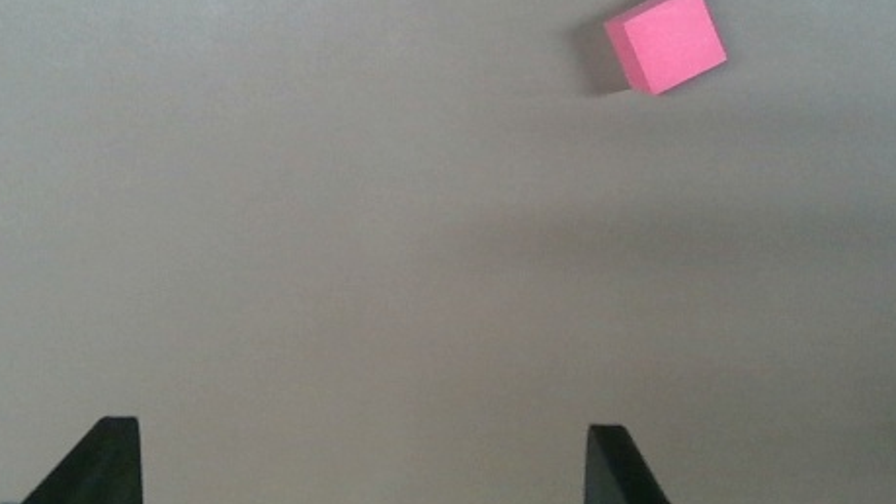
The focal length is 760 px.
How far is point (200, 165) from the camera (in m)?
0.64
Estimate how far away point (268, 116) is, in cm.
62.9
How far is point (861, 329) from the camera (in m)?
0.66
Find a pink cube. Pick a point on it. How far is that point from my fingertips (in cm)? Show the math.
Where the fingertips would meet: at (364, 466), depth ≈ 16.4 cm
Pink cube: at (664, 36), depth ≈ 54.8 cm
Ahead = object depth - fingertip depth = 54.8 - 16.4 = 38.4 cm
Right of the fingertips ≈ 19.4 cm
Down from the fingertips ≈ -16.7 cm
Total distance = √(ahead² + right² + down²) = √(38.4² + 19.4² + (-16.7)²) = 46.1 cm
